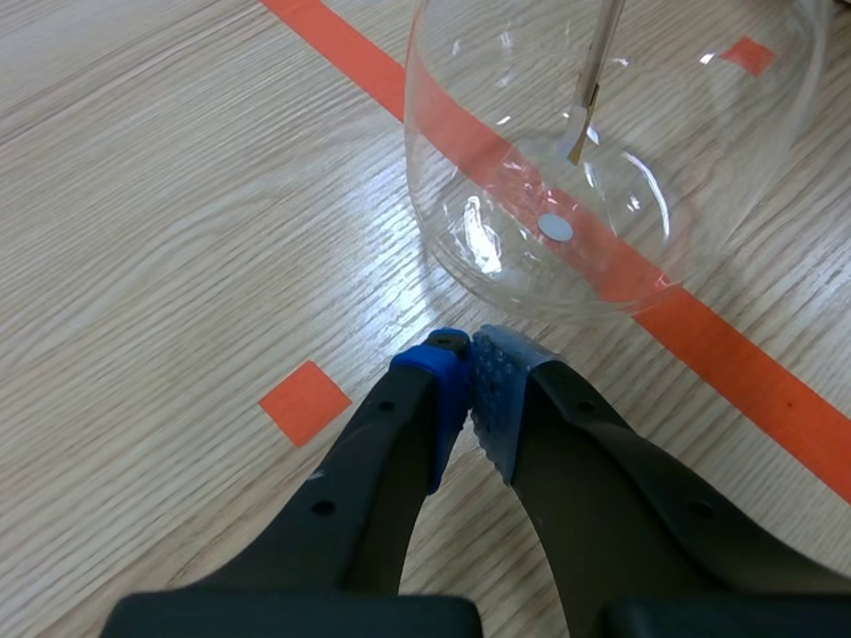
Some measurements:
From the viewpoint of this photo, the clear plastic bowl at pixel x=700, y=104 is 19cm away.
